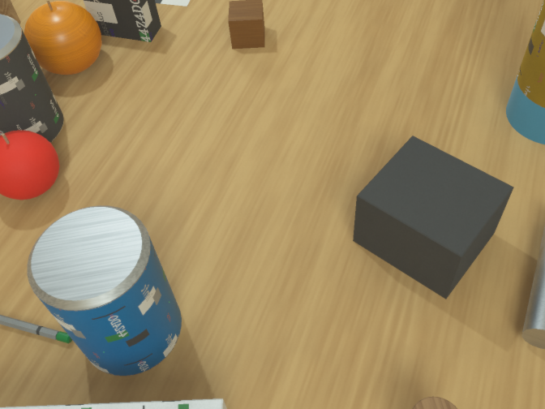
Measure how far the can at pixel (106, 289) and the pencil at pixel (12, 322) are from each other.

Approx. 0.153 m

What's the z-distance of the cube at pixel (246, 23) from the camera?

Approx. 0.605 m

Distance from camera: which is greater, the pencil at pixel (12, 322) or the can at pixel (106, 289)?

The pencil

